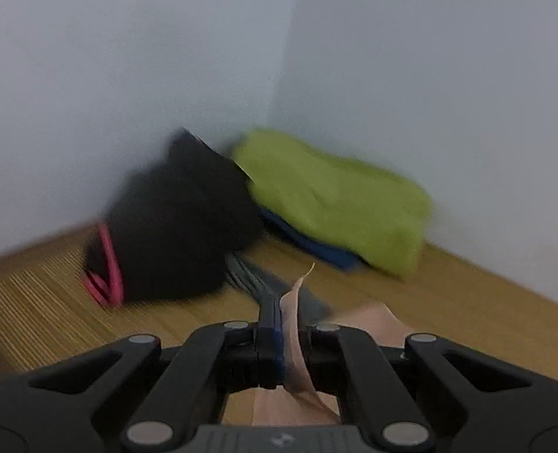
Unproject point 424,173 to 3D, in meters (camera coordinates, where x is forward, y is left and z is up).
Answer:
(0.781, -0.268, 0.096)

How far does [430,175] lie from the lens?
77.6 centimetres

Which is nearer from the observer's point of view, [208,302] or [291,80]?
[208,302]

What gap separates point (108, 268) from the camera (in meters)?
0.474

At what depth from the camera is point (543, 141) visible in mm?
660

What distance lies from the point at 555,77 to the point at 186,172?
24.58 inches

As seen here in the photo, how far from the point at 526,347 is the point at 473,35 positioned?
0.523 meters

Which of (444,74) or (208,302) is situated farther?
(444,74)

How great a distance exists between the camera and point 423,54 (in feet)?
2.327

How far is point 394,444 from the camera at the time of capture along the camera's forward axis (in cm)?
5.5

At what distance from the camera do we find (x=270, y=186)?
0.688m

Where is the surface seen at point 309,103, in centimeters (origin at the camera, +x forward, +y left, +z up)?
(83.5, -5.9, 23.9)

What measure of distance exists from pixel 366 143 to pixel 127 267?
0.514 metres

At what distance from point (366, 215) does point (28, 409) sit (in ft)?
2.217

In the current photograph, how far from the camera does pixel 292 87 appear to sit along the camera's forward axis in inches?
32.78

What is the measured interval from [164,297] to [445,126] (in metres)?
0.557

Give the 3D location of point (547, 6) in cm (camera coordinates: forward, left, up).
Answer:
(57.8, -45.8, 36.5)

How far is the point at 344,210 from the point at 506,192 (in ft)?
1.007

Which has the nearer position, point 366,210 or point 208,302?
point 208,302

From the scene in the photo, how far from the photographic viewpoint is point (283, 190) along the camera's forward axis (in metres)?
0.687

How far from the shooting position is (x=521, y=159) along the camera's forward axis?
27.10 inches
